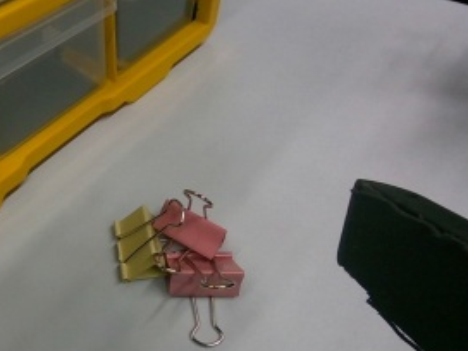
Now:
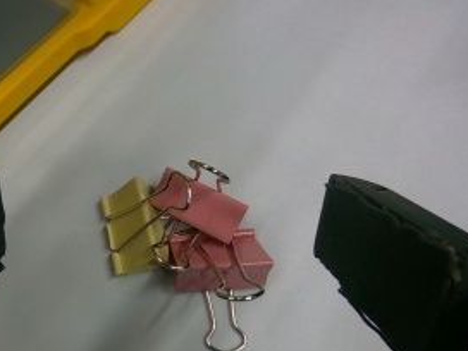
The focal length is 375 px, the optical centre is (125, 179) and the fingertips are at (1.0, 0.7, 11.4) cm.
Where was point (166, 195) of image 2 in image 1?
[165, 217]
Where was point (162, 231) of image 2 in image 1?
[160, 248]
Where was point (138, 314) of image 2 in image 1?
[138, 311]
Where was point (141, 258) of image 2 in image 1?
[144, 265]
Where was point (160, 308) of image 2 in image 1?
[156, 308]
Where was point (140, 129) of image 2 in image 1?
[146, 173]
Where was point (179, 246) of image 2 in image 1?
[173, 261]
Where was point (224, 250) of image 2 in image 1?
[208, 263]
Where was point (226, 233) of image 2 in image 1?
[209, 250]
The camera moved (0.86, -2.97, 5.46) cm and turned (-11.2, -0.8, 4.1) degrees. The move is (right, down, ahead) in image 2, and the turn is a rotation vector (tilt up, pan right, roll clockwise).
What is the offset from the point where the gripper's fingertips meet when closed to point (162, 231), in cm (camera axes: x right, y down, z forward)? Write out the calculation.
In image 1: (160, 248)
Lens distortion: small
With the camera's turn undone = (160, 248) rotated by (11.2, 0.8, -4.1) degrees = (167, 171)
Disparity in y = 171 - 231 = -60 px
Pixels from centre = 171 - 179 = -8 px
Depth = (focal length * move down - pixels from centre * move ahead) / disparity = (375 * (-2.97) - (-8) * 5.46) / (-60) = (-1113.75 - (-43.68)) / (-60) = -1070.07 / (-60) = 17.8 cm
Right of the camera = (x - centre x) * depth / focal length = (162 - 125) * 17.8 / 375 = 1.8 cm
Down from the camera = (y - centre y) * depth / focal length = (231 - 179) * 17.8 / 375 = 2.5 cm
Offset = (right, down, depth) - fingertips = (1.8, 2.5, 17.8) - (1.0, 0.7, 11.4) = (0.8, 1.8, 6.4) cm
Between the fingers? no
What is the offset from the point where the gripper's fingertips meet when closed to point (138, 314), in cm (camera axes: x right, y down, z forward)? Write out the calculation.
In image 1: (138, 311)
Lens distortion: small
With the camera's turn undone = (138, 311) rotated by (11.2, 0.8, -4.1) degrees = (149, 232)
Disparity in y = 232 - 314 = -82 px
Pixels from centre = 232 - 179 = 53 px
Depth = (focal length * move down - pixels from centre * move ahead) / disparity = (375 * (-2.97) - 53 * 5.46) / (-82) = (-1113.75 - 289.38) / (-82) = -1403.13 / (-82) = 17.1 cm
Right of the camera = (x - centre x) * depth / focal length = (138 - 125) * 17.1 / 375 = 0.6 cm
Down from the camera = (y - centre y) * depth / focal length = (314 - 179) * 17.1 / 375 = 6.2 cm
Offset = (right, down, depth) - fingertips = (0.6, 6.2, 17.1) - (1.0, 0.7, 11.4) = (-0.4, 5.5, 5.7) cm
Between the fingers? no
